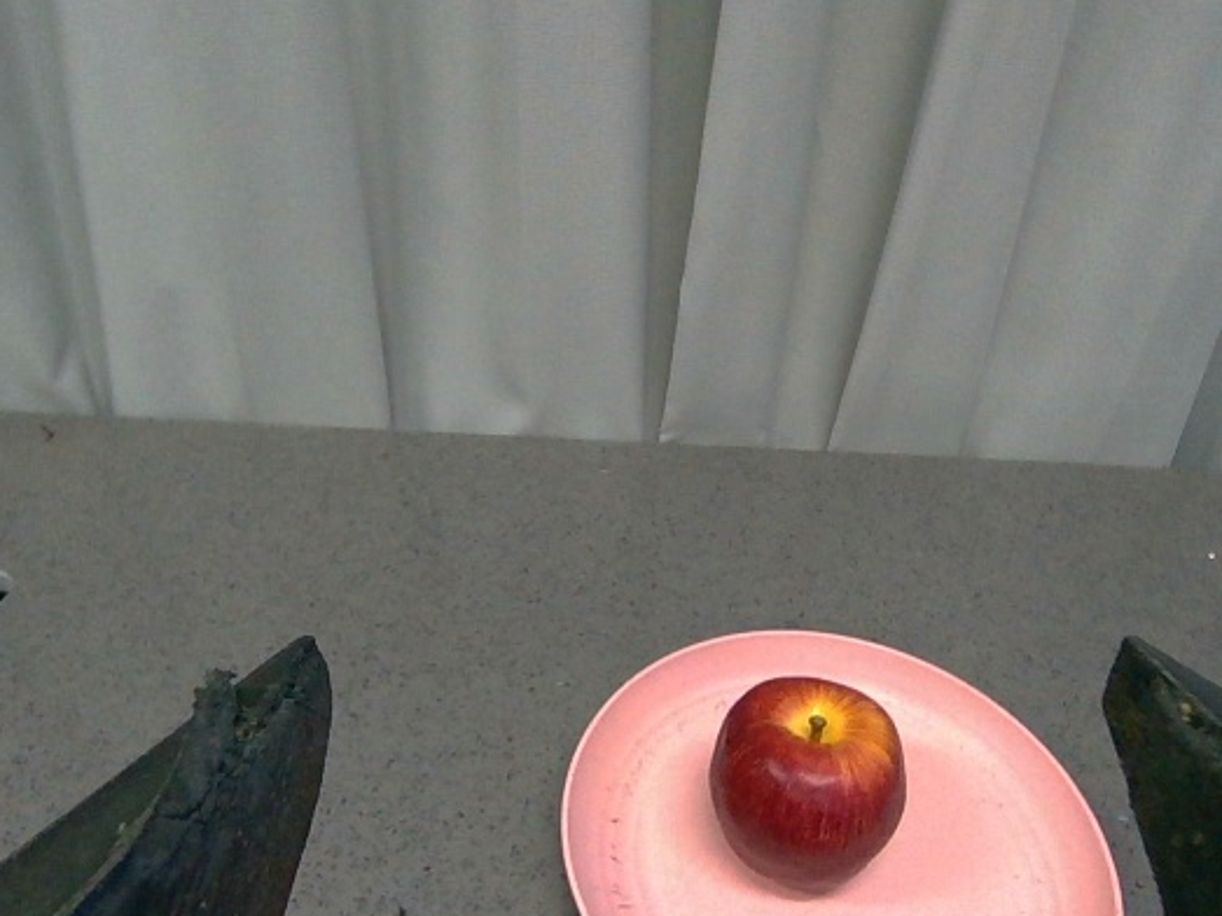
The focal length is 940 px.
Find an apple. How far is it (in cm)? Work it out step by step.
Position in the image: (807, 758)
Edge pixels: (774, 879), (839, 684)
Apparent size = sqrt((839 - 774)^2 + (879 - 684)^2) = 206 px
True size ≈ 8.1 cm
Distance = focal length * true size / apparent size = 940 * 8.1 / 206 = 37.0 cm
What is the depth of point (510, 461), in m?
0.674
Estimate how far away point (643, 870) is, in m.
0.389
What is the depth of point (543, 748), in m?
0.450
